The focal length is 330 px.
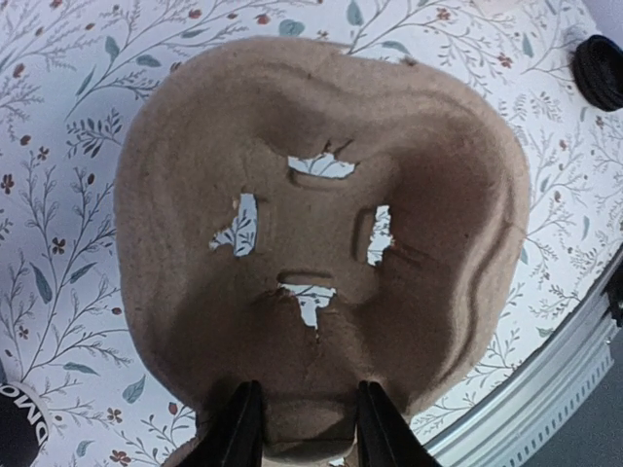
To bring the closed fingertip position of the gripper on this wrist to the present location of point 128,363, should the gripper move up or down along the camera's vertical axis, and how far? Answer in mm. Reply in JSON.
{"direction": "down", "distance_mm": 49}

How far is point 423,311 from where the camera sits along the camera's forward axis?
100mm

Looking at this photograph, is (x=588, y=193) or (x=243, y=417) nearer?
(x=243, y=417)

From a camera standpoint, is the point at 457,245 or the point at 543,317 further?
the point at 543,317

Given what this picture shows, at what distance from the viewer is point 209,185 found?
8.6 cm

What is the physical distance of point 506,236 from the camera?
0.076 m

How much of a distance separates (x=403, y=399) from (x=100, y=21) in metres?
0.330

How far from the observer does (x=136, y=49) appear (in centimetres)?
21.2

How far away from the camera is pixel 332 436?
9.1 centimetres

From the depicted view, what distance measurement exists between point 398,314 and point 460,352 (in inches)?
1.08

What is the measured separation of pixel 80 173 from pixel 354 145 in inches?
8.64

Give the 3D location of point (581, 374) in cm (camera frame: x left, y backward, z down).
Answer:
(-31.4, -26.7, 16.7)

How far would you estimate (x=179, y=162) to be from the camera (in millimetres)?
71

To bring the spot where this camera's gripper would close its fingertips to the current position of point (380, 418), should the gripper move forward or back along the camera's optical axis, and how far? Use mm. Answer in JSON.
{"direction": "back", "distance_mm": 24}

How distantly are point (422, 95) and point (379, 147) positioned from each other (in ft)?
0.076

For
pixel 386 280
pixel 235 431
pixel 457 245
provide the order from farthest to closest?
pixel 386 280 > pixel 457 245 > pixel 235 431

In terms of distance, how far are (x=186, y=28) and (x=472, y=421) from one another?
419 millimetres

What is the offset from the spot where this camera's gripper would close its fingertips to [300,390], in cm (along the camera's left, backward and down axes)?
(0.3, 0.1, -0.3)

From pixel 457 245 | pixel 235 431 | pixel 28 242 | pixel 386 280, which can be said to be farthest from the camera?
pixel 28 242

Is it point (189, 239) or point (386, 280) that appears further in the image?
point (386, 280)

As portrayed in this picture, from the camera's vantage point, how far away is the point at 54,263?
0.202 metres

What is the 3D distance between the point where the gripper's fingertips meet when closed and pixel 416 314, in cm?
4.3

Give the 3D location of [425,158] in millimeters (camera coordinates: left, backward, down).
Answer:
(-33, -89, -20)

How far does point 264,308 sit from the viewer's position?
11.6cm

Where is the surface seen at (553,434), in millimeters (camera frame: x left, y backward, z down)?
(-286, -262, 240)

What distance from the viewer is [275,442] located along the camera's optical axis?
89mm

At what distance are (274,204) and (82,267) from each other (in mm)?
186
